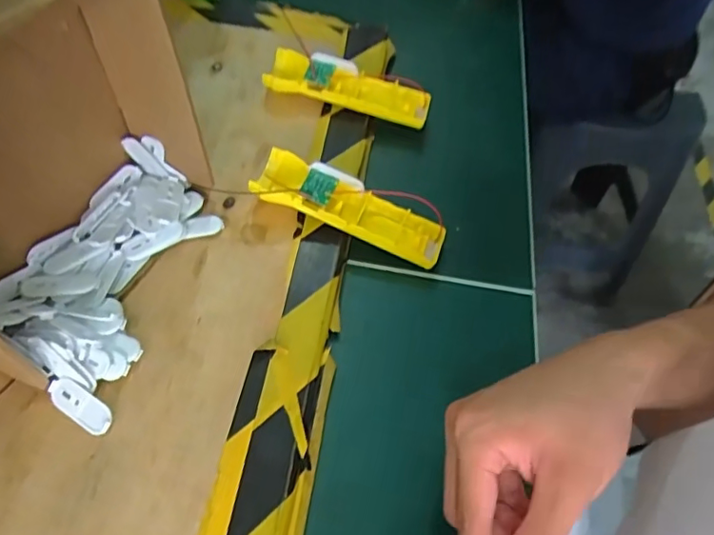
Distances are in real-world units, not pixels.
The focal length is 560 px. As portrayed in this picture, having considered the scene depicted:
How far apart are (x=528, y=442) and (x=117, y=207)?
0.34m

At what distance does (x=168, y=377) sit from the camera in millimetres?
381

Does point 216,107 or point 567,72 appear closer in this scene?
point 216,107

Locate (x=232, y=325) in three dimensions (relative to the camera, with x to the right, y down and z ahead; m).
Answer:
(-0.089, 0.041, 0.403)

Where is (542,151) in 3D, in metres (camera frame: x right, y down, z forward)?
(0.367, -0.229, 1.116)

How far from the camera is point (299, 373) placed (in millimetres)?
386

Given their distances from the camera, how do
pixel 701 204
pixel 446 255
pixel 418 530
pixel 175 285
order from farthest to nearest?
1. pixel 701 204
2. pixel 446 255
3. pixel 175 285
4. pixel 418 530

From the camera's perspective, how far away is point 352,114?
553 millimetres

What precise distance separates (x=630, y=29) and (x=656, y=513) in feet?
2.68

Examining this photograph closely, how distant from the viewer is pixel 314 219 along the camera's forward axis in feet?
1.50

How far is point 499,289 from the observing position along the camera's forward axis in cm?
46.8

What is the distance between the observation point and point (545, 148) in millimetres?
1110

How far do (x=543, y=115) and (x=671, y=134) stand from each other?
0.33m

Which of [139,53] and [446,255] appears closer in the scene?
[139,53]

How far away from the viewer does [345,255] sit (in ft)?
1.49

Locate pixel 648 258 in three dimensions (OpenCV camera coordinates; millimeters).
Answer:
(776, -24, 1497)

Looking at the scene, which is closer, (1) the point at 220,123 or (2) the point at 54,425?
(2) the point at 54,425

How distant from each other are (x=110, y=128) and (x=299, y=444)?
0.930ft

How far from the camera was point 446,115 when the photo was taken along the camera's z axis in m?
0.58

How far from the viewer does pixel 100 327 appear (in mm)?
378

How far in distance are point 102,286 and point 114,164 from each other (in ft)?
0.38

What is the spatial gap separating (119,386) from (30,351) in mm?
58

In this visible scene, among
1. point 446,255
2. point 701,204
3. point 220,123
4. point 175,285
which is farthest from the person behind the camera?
point 701,204
